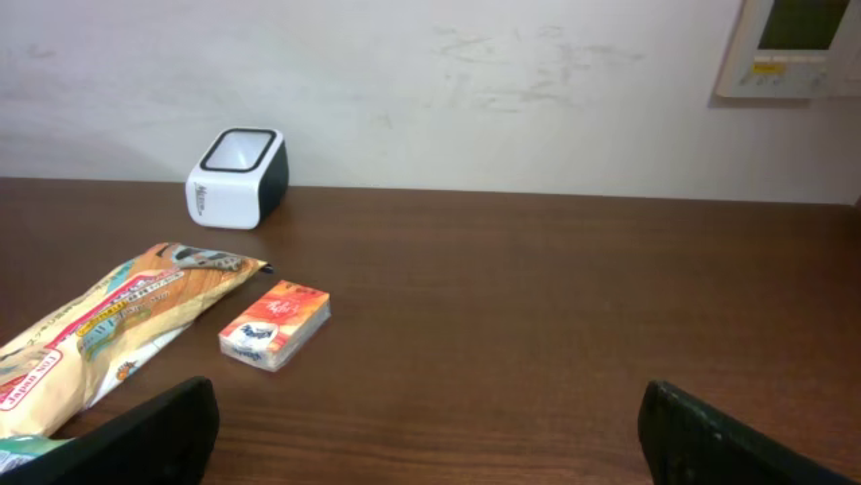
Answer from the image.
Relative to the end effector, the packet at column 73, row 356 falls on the left.
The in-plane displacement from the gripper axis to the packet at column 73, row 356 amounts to 0.23 meters to the left and 0.11 meters down.
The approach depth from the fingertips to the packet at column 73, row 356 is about 0.15 meters.
